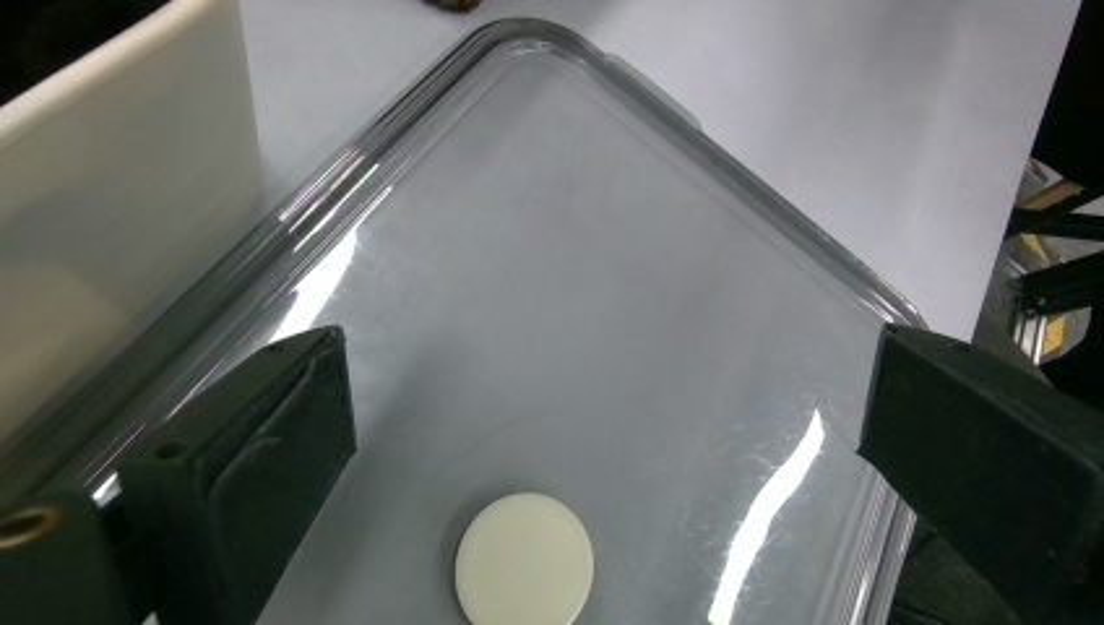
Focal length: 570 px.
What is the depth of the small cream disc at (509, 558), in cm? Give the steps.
Real span ≈ 3.4 cm
Edge pixels: (456, 558), (592, 558)
Span in the image = 592 - 456 = 136 px
Distance = focal length × real span / span in the image = 570 × 3.4 / 136 = 14.2 cm
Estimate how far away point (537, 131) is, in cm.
18.1
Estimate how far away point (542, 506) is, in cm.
14.3
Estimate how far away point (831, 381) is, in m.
0.192
